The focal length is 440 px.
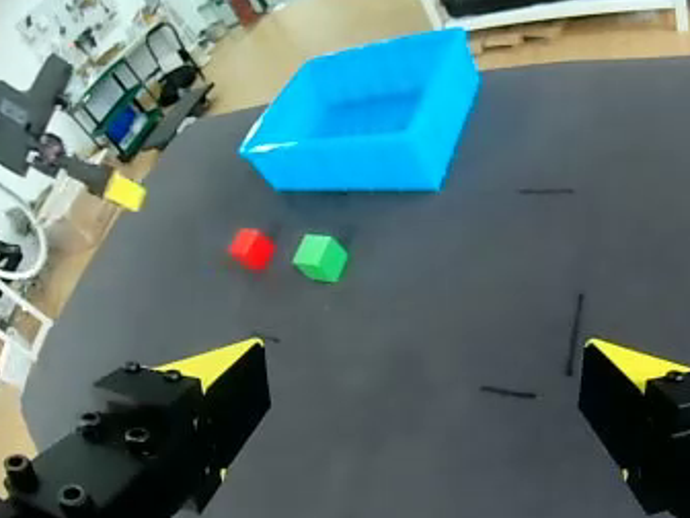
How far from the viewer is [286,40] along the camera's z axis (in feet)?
10.03

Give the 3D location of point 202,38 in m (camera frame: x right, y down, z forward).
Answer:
(-1.729, -2.373, 4.286)

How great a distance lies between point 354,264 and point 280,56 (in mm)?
2927

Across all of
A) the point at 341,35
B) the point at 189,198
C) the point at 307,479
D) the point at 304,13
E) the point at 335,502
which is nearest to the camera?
the point at 335,502

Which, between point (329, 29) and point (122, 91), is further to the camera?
point (122, 91)

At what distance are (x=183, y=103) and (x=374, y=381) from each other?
10.907 feet

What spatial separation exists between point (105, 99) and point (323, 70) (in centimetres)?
433.7

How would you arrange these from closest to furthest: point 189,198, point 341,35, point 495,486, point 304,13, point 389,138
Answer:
point 495,486 → point 389,138 → point 189,198 → point 341,35 → point 304,13

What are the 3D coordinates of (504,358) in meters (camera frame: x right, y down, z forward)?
(0.101, 0.068, 0.266)

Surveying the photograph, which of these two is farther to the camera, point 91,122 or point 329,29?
point 91,122

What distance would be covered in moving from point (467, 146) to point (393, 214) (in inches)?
3.79

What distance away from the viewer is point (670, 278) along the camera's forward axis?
22.3 centimetres

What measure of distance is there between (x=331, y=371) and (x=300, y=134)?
11.98 inches

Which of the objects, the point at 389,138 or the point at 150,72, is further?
the point at 150,72

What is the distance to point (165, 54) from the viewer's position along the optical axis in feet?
12.51

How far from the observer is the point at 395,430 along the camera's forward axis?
0.28 metres

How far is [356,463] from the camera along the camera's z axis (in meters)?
0.28

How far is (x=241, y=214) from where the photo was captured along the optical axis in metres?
0.53

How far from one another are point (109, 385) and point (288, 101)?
18.55 inches

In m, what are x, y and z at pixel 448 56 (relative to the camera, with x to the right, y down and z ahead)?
(0.092, -0.188, 0.365)

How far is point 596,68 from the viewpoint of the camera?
356mm

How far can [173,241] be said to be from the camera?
58.9 centimetres

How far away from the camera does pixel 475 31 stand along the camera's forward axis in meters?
1.74
